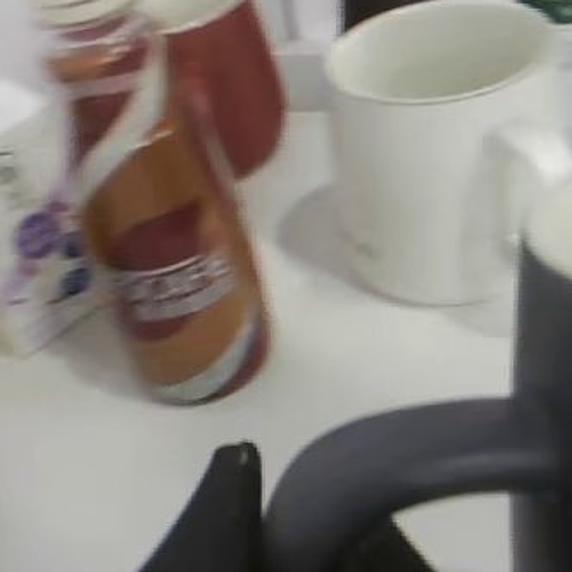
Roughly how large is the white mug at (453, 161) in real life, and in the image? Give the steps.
Real size ≈ 12.1 cm
Edge pixels: (429, 1), (475, 301)
Size in pixels = √((475 − 429)² + (301 − 1)²) = 304 px
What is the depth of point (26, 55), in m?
0.444
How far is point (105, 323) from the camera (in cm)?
36.3
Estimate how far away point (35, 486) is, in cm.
29.9
